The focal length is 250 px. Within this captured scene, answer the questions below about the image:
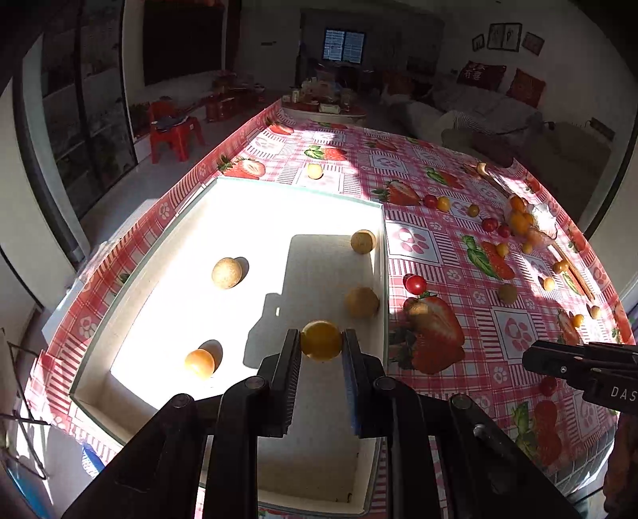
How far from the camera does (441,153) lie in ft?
1.870

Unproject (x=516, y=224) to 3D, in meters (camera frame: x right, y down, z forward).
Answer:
(0.339, -0.084, 0.325)

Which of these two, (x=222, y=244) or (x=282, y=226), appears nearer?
(x=222, y=244)

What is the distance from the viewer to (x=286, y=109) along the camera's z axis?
157.0 cm

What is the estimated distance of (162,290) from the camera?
0.636ft

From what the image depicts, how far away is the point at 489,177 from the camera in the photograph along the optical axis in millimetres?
509

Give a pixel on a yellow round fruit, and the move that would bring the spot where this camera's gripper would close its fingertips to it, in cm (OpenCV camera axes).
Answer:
[321,340], offset (0.0, -0.3, -1.8)

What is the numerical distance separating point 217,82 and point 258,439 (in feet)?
12.919

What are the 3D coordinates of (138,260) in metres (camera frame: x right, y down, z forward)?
(-0.180, -0.012, 0.193)

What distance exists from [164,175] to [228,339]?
1.823m

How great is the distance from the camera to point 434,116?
62.37 inches

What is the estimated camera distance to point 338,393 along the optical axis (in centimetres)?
15.9

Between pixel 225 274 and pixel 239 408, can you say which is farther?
pixel 225 274

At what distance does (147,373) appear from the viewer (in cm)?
14.2

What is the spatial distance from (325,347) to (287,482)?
9.9cm

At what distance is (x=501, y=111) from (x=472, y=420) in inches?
94.40

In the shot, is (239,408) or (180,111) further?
(180,111)

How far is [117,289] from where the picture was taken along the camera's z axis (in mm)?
168

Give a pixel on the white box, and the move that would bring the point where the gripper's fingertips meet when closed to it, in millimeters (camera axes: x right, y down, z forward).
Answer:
(120, 304), offset (-162, -10, 17)
